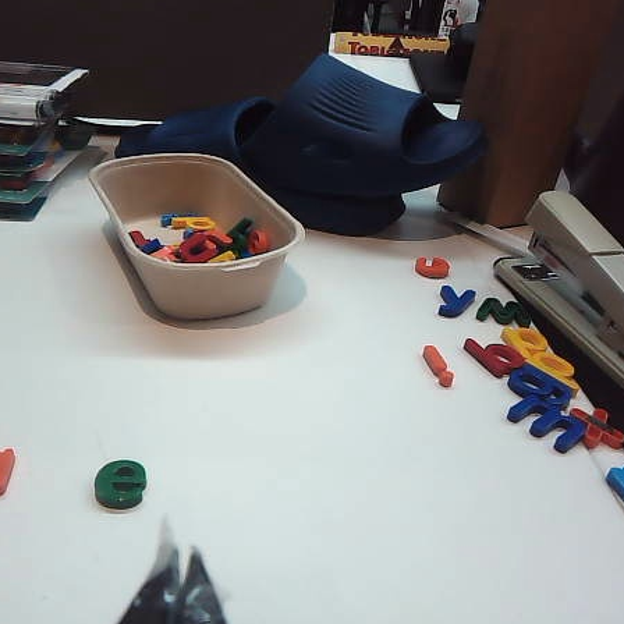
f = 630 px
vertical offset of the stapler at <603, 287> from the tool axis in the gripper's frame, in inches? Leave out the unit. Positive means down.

+3.8

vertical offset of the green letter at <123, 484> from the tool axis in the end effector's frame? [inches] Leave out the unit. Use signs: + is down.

+4.9

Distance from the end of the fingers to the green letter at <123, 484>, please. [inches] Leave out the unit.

7.5

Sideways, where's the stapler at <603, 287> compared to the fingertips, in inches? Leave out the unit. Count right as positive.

+8.5

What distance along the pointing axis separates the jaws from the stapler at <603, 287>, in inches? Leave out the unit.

10.6

